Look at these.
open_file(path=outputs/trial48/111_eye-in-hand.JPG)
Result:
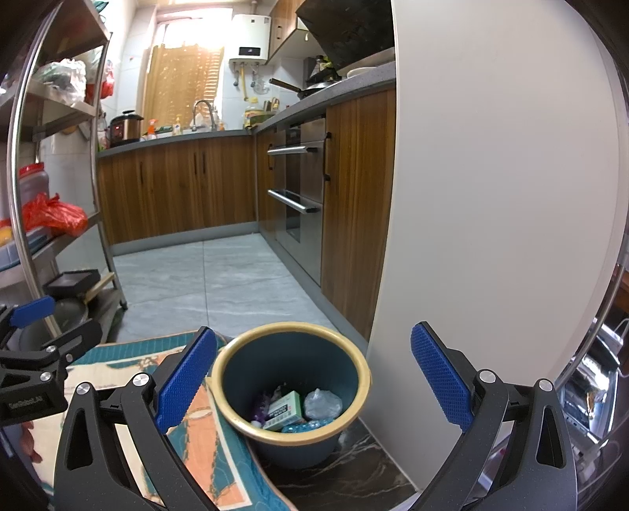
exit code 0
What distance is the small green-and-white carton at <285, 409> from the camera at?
Around 412 millimeters.

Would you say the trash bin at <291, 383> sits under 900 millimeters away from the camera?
Yes.

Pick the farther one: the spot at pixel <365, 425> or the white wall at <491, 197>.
The spot at pixel <365, 425>.

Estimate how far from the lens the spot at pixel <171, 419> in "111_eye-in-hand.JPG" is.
Around 57 millimeters.

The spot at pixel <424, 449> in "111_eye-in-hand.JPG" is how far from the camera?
Around 306 millimeters.

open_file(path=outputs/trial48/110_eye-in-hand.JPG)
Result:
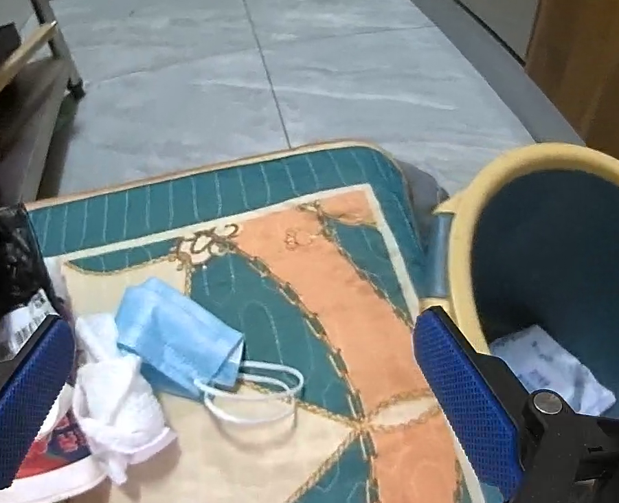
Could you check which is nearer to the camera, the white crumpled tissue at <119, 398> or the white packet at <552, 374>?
The white crumpled tissue.

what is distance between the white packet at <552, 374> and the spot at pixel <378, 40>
Around 773 millimeters.

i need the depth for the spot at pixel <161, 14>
Around 983 millimeters.

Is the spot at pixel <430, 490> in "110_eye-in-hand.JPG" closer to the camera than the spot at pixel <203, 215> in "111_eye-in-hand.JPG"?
Yes.

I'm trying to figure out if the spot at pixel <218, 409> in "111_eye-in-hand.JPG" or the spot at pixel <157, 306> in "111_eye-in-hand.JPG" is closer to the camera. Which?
The spot at pixel <218, 409> in "111_eye-in-hand.JPG".

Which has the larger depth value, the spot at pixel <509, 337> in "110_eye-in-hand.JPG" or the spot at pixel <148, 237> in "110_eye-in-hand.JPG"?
The spot at pixel <509, 337> in "110_eye-in-hand.JPG".

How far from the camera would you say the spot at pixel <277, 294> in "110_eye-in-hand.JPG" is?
Around 275 millimeters.

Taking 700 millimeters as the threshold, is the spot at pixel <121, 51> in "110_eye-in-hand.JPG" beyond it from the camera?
Yes.

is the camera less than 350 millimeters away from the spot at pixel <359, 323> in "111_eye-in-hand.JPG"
No.

